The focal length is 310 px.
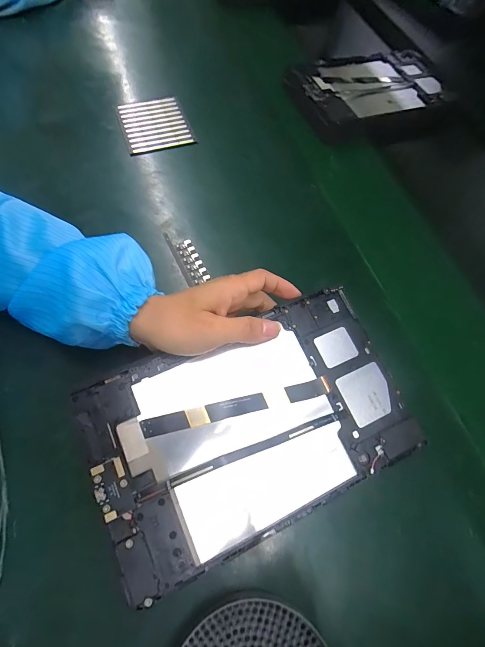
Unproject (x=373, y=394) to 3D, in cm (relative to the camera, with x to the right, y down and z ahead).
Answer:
(10.7, 5.8, 25.6)

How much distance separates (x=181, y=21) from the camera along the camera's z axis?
731mm

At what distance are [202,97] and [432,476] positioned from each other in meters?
0.944

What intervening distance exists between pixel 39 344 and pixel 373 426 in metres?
0.303

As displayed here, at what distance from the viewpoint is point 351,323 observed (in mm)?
272

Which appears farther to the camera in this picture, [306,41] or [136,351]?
[306,41]

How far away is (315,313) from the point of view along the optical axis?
0.889 feet

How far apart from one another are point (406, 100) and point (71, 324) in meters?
0.553

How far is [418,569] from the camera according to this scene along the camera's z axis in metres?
0.235

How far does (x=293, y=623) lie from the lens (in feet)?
0.702

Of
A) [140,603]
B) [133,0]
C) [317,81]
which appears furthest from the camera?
[133,0]

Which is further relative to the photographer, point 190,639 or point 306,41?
point 306,41

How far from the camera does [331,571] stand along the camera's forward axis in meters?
0.233

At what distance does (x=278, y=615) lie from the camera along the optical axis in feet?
0.704

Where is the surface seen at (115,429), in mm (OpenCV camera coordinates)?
(-93, 78, 227)

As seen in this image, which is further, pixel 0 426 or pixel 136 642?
pixel 0 426

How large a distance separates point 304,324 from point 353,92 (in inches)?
16.29

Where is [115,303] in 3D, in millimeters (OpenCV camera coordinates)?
(-93, -14, 228)

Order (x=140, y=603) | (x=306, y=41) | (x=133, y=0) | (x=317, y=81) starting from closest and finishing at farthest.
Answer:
(x=140, y=603)
(x=317, y=81)
(x=306, y=41)
(x=133, y=0)

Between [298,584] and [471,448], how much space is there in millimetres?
186

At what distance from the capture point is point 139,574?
0.202m

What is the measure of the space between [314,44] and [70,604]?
0.989 m

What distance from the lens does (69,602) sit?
21.7cm
